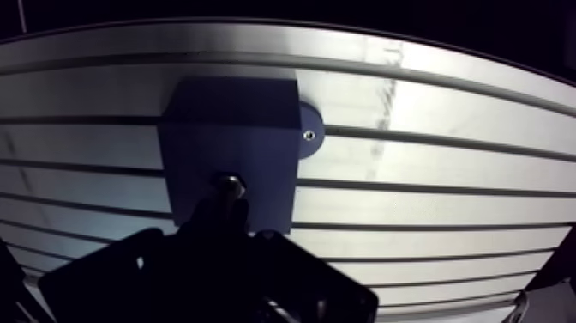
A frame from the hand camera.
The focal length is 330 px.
Which one is more distant from the lens: the point at (9,70) or the point at (529,221)? Answer: point at (529,221)
What is the range offset of the point at (353,81) behind the point at (255,143) (millimeters)? Answer: 50
distance camera the point at (556,143)
[millimeters] Answer: 240
camera to the point at (178,122) distance pls
[millimeters] Answer: 160
Is the gap between the camera and the point at (169,110) smaller than 420 mm? Reply YES or NO. Answer: YES.
Find the real distance, not the image one, between the point at (529,221) and the point at (9,70). [millimeters] Answer: 558
